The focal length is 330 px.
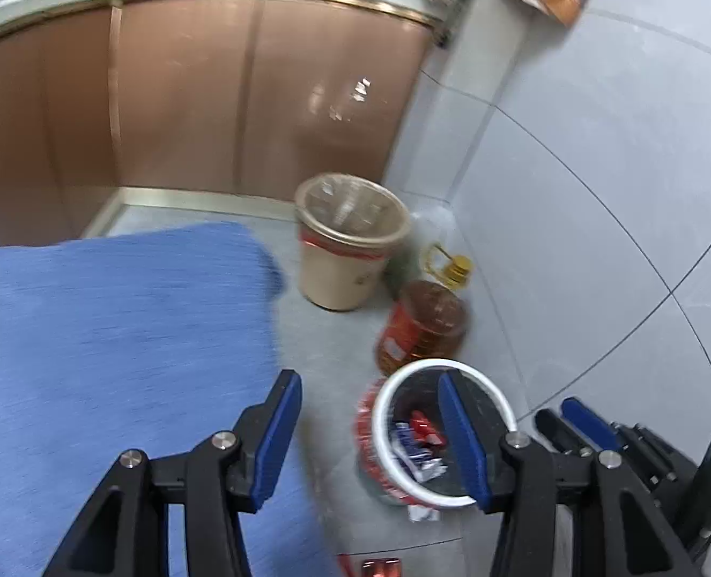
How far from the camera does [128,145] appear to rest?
0.77m

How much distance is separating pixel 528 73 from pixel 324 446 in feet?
2.87

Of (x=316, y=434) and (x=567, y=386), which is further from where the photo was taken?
(x=316, y=434)

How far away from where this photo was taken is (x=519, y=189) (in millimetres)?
540

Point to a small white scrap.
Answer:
(424, 514)

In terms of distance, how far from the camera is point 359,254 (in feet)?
2.27

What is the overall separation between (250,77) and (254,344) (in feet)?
2.48

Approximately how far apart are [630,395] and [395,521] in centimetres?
50.2

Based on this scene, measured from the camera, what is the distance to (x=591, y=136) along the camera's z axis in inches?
14.11

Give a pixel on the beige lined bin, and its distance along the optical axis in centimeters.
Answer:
(349, 246), 66.9 centimeters

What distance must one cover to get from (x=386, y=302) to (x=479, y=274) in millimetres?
330

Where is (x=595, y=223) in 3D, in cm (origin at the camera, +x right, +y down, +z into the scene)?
(33.1, -9.2, 36.1)

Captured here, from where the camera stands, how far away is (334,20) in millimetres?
593

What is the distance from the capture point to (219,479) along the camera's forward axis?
6.2 cm

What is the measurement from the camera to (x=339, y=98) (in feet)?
2.50

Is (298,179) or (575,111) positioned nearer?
(575,111)

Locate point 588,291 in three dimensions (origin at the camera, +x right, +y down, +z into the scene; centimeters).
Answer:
(31.9, 0.4, 37.1)

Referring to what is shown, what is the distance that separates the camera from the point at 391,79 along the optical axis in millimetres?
725

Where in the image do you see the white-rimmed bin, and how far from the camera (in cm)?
(402, 481), 37.6 cm

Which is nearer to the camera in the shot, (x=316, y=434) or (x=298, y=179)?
(x=316, y=434)
